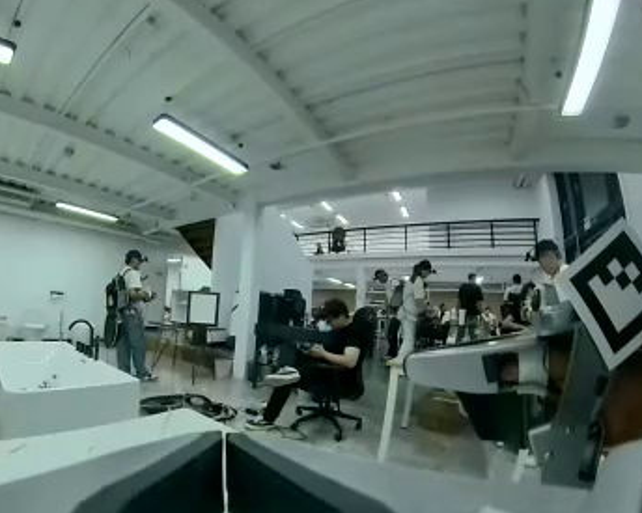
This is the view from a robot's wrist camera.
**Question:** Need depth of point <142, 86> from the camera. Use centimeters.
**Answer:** 199.7

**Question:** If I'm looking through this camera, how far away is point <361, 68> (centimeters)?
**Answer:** 215.0

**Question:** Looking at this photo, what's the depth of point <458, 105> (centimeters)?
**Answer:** 254.9

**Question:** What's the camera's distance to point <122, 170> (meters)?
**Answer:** 3.372

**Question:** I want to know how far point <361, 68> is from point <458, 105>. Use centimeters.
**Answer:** 101.7

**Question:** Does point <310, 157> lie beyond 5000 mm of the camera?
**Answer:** No

